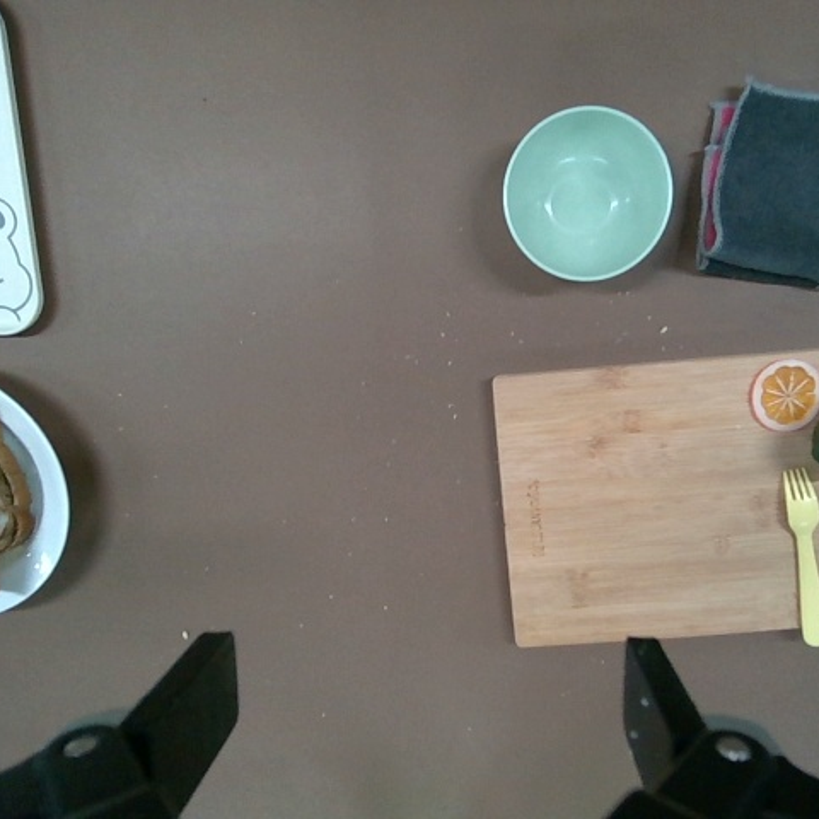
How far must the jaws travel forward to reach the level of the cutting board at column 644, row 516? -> Still 37.8 cm.
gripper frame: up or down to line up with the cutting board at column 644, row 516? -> Move the gripper down.
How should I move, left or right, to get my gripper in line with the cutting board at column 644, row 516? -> Easy: right.
